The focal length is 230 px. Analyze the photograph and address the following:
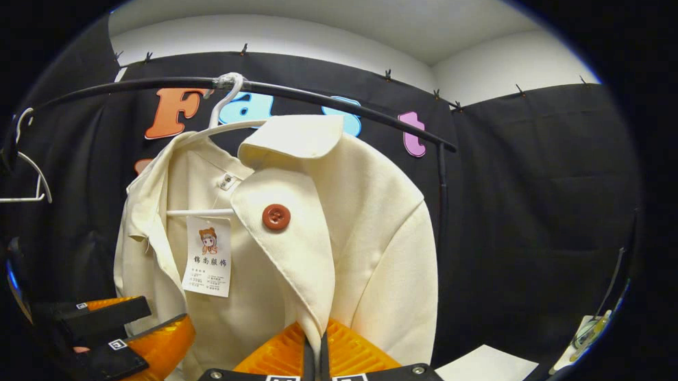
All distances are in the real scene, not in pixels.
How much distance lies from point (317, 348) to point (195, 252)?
178 mm

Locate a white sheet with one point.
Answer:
(485, 373)

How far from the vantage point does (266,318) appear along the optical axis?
0.169m

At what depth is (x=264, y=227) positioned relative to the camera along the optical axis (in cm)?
11.9

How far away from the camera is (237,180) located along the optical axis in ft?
0.748

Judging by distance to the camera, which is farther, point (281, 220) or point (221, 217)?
point (221, 217)

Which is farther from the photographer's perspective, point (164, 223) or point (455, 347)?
point (455, 347)

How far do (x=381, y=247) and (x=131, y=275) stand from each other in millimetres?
289

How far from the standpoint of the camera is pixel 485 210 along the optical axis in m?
1.115

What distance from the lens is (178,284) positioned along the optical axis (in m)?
0.138

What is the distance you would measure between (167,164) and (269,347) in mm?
241

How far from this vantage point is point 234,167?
0.232 metres

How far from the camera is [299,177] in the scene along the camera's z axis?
148mm

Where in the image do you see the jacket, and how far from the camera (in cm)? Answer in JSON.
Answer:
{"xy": [375, 236], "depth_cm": 15.6}

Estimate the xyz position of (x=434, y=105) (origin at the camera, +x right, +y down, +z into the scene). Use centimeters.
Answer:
(64.6, -64.2, 125.9)

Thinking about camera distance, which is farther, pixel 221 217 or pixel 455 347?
pixel 455 347

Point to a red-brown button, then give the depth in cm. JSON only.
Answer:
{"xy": [276, 216], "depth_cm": 12.4}

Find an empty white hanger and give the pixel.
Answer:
(28, 181)

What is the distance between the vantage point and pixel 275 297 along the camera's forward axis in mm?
178

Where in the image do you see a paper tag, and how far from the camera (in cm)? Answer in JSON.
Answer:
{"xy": [208, 257], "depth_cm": 19.1}

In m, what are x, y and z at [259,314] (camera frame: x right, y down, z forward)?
(-0.075, 0.137, 0.172)

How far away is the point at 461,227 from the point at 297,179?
4.432 feet
